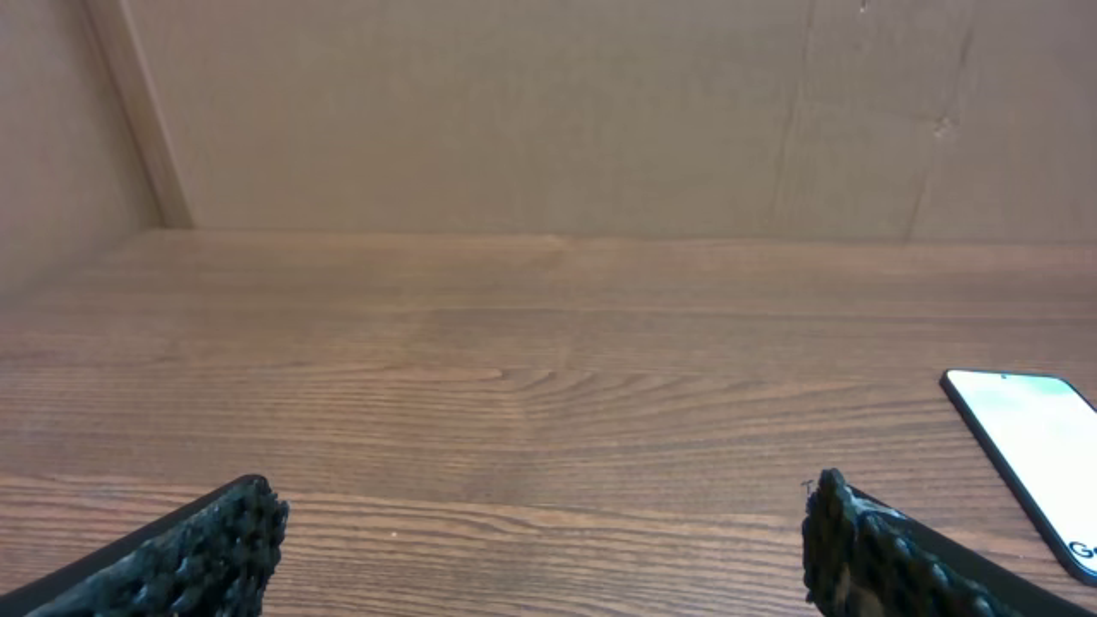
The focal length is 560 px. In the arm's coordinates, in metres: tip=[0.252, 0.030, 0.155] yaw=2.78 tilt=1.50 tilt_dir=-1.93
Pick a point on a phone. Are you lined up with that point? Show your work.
Phone: pixel (1031, 419)
Where the gripper would land if lowered straight down: below the image
Error right in the image ≈ 0.295 m
Error up in the image ≈ 0.194 m
Image right, in the arm's axes = (cos(yaw), sin(yaw)) = (cos(2.78), sin(2.78)) = (-0.935, 0.354)
Image up, in the arm's axes = (-sin(yaw), cos(yaw)) = (-0.354, -0.935)
Move = error right * image right + error up * image up = 0.295 * (-0.935, 0.354) + 0.194 * (-0.354, -0.935) = (-0.345, -0.077) m
New position = tip + move = (0.252, 0.030) + (-0.345, -0.077) = (-0.093, -0.047) m
Distance to move = sqrt((-0.345)^2 + (-0.077)^2) = 0.353 m
Lined up (within 0.02 m)? 0.353 >= 0.02, so no
